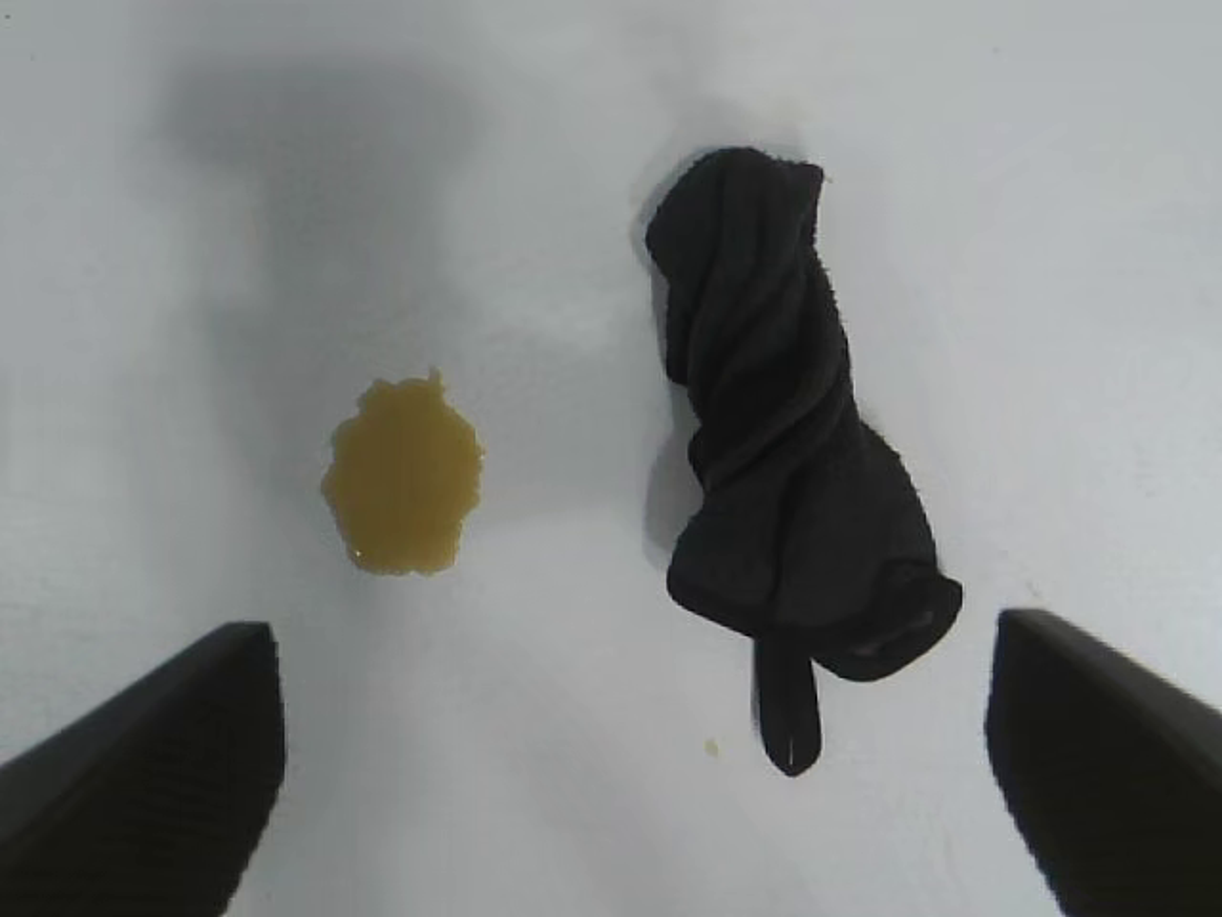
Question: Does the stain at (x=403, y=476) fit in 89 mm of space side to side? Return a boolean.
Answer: true

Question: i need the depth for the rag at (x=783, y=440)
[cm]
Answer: ~23.6 cm

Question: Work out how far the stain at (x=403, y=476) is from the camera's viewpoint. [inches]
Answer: ~11.4 in

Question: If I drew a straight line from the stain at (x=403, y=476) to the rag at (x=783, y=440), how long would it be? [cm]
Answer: ~11.7 cm

